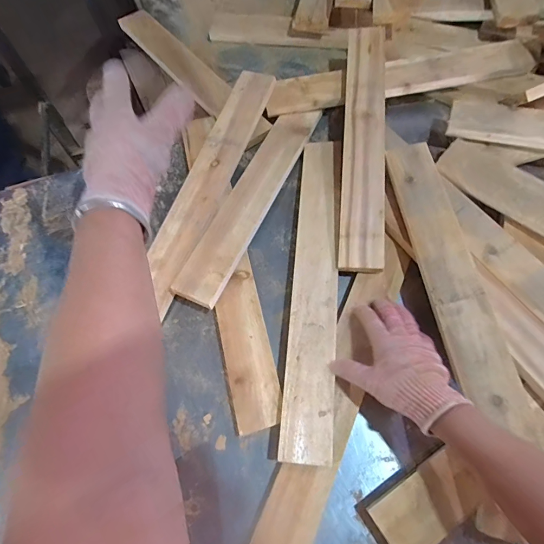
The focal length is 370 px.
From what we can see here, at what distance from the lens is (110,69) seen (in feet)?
1.243

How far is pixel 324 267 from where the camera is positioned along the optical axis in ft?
1.887

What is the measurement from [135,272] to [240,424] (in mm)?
304

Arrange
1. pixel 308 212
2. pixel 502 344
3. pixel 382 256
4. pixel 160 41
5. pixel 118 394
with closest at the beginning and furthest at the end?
pixel 118 394 → pixel 502 344 → pixel 382 256 → pixel 308 212 → pixel 160 41

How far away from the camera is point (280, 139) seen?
27.57 inches

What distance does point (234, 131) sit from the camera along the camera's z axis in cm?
66.7

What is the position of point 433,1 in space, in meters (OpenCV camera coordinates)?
(0.357, -0.599, 0.817)

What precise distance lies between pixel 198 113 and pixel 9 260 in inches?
17.65

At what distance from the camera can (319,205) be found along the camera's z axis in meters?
0.631

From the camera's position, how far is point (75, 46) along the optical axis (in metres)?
2.254

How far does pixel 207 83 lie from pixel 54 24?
205.5 centimetres

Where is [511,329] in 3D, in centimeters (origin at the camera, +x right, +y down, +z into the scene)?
(32.2, 7.8, 49.6)

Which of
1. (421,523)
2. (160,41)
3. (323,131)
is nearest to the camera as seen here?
(421,523)

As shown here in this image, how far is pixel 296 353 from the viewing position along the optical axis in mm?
523

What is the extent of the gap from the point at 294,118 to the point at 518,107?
1.300 ft

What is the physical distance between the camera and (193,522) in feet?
1.550

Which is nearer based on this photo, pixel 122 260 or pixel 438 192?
pixel 122 260

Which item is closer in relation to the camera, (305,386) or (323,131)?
(305,386)

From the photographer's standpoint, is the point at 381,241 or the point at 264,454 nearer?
the point at 264,454

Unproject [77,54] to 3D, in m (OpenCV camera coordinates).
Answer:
(-1.200, -1.340, 2.280)

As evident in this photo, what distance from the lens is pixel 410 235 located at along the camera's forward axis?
57.9 cm

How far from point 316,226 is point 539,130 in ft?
1.348

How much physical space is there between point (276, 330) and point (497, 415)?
0.302 m
